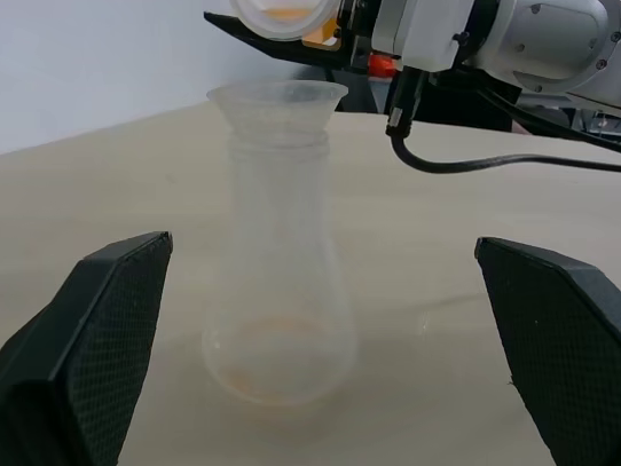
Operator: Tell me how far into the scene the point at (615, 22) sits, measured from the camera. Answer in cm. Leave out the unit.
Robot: 22.4
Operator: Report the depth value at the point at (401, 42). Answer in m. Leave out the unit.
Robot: 0.181
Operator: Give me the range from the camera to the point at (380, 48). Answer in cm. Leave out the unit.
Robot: 20.0
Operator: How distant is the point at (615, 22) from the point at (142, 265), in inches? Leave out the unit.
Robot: 10.1
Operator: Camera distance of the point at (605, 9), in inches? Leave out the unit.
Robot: 8.7
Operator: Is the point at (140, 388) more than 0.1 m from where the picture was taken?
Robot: no
